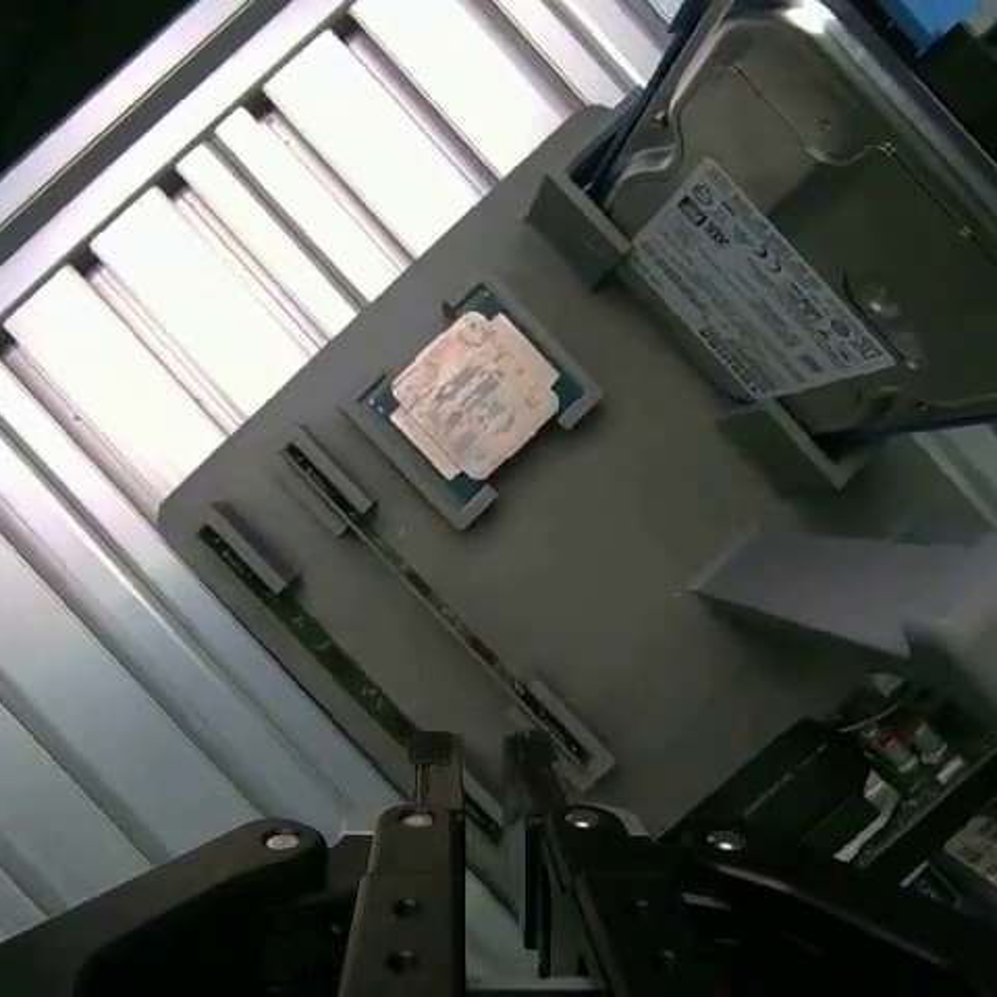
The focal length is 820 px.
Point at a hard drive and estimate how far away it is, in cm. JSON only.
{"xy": [846, 250], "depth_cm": 16.2}
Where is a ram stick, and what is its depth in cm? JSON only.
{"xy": [347, 676], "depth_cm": 27.2}
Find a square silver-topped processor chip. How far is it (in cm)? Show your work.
Location: (474, 399)
Endpoints: (420, 451), (530, 341)
Apparent span = √((530 - 420)² + (451 - 341)²) = 156 px
Actual span ≈ 4.9 cm
Distance = focal length × actual span / apparent span = 820 × 4.9 / 156 = 25.8 cm
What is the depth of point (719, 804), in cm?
24.2
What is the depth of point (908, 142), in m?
0.13
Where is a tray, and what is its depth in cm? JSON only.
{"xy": [663, 522], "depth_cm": 27.2}
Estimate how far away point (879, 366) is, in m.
0.18
